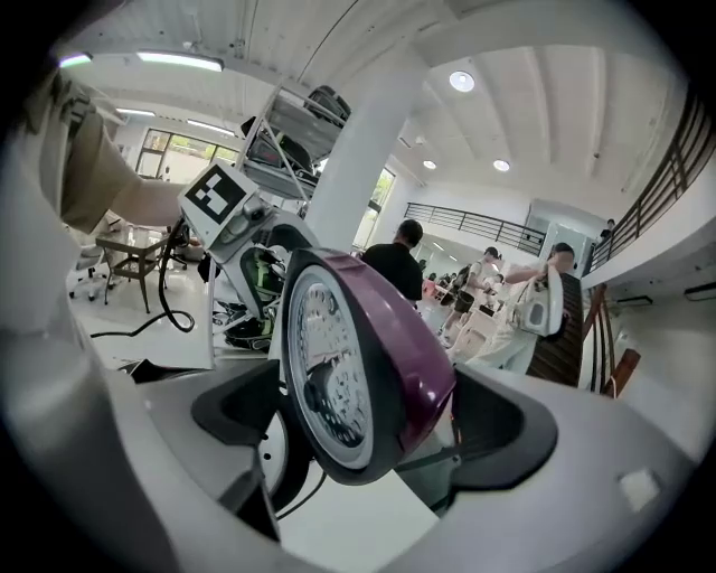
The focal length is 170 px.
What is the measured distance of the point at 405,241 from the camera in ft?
3.840

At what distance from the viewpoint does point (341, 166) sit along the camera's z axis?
0.721 m

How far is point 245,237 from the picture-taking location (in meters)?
0.181

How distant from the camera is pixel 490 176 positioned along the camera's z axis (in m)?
4.518

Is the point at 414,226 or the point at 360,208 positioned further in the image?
the point at 414,226

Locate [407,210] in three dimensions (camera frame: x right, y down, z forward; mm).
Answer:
(2060, -3299, 7240)

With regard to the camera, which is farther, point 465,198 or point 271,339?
point 465,198

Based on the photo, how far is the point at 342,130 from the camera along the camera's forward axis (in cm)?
77.1

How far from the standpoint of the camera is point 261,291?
3.227 ft

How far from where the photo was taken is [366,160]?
2.514ft

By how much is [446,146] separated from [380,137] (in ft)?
19.696

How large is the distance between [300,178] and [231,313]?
4.256 feet

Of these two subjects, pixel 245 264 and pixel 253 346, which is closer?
pixel 245 264

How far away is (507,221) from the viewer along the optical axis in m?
4.342

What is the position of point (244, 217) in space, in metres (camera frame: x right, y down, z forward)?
(-0.141, -0.078, 0.169)

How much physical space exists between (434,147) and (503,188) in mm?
2839

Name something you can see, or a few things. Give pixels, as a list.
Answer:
- lid [393,336]

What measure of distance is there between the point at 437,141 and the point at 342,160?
242.57 inches
